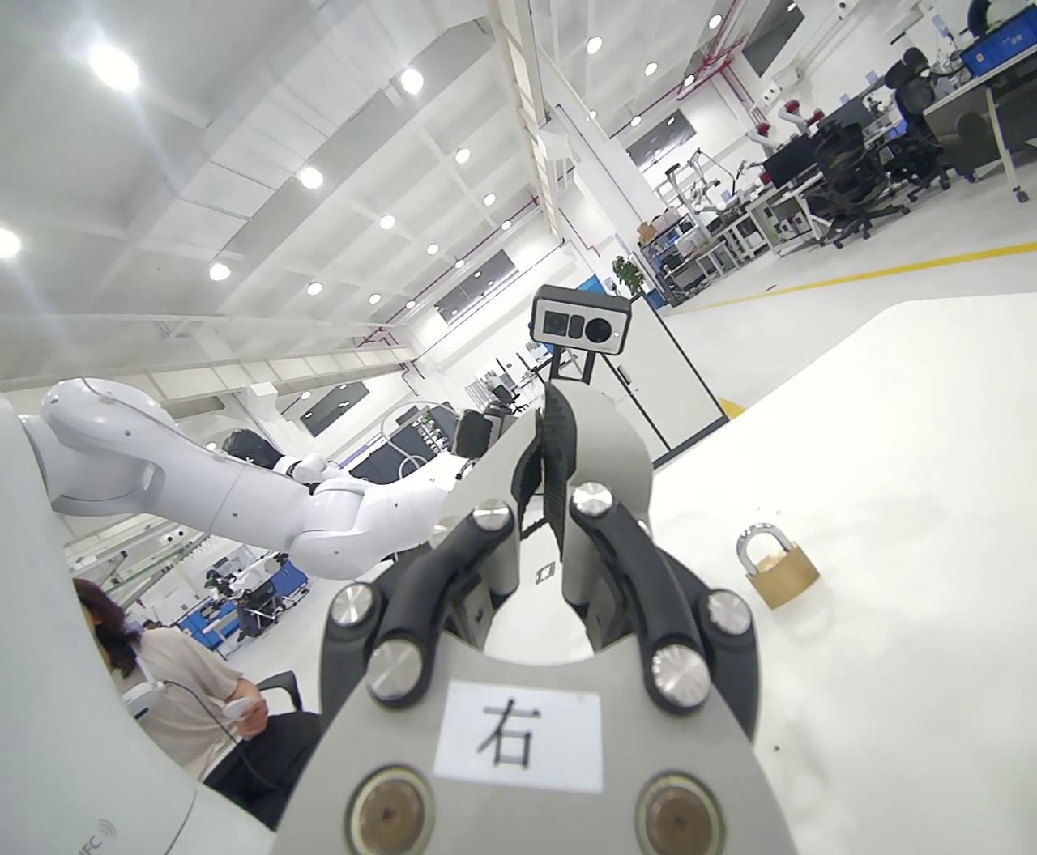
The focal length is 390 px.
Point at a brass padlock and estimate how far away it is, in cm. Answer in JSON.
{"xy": [778, 570], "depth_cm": 28.1}
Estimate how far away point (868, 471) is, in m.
0.325
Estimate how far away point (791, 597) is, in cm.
28.1
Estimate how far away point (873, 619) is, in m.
0.230
